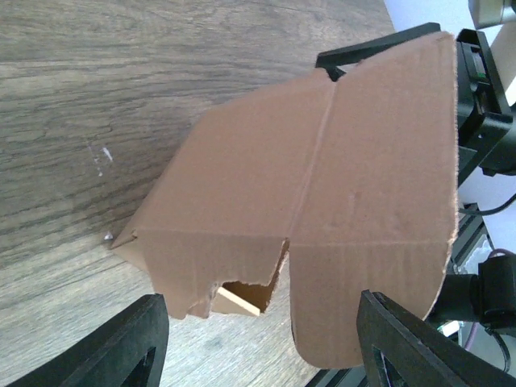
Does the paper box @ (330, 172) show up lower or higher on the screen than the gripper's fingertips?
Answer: The paper box @ (330, 172) is higher in the camera image.
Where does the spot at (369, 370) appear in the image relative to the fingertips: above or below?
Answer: The spot at (369, 370) appears below the fingertips in the image.
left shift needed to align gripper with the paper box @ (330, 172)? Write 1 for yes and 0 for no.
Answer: 0
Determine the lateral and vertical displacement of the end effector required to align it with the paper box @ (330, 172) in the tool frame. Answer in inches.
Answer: Aligning the claw with the paper box @ (330, 172) in the end effector's frame takes 1.0 inches to the right and 1.2 inches up.
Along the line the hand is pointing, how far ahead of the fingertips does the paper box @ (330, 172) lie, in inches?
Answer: In the pointing direction, the distance still to close between the jaws and the paper box @ (330, 172) is 1.6 inches.
